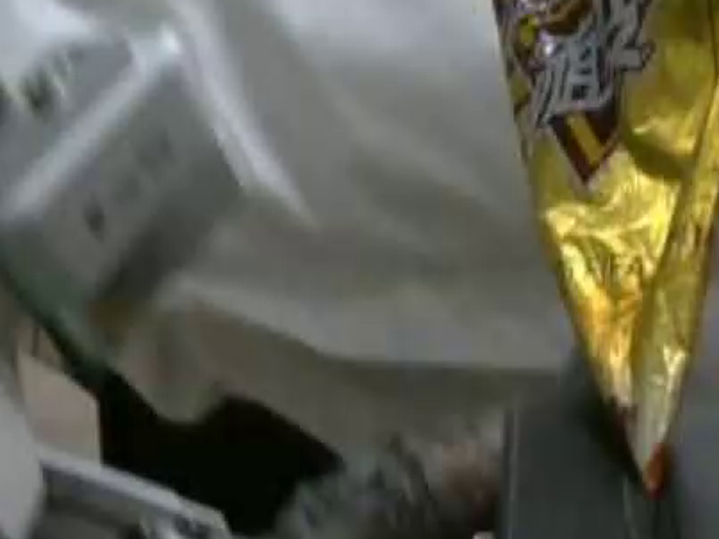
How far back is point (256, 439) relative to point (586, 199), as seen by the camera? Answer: 35 centimetres
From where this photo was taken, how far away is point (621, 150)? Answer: 12 centimetres
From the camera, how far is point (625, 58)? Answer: 12 centimetres
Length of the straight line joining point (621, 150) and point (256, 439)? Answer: 37 centimetres
